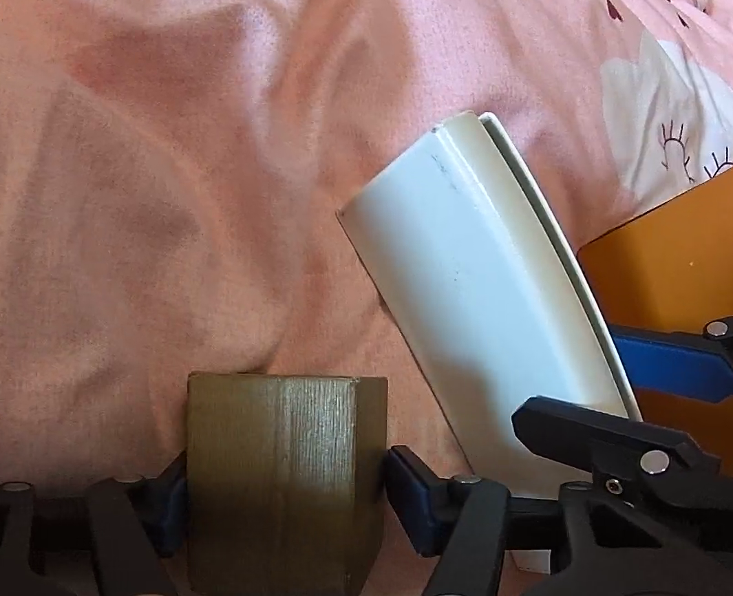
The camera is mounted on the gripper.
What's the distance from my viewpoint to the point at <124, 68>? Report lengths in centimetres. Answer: 12.0 cm
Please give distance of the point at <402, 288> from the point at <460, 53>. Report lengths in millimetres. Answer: 98 mm
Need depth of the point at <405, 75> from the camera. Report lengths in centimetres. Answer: 16.9 cm
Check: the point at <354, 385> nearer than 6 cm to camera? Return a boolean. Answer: false
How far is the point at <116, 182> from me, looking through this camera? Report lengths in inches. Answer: 4.6 in
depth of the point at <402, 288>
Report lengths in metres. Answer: 0.157 m
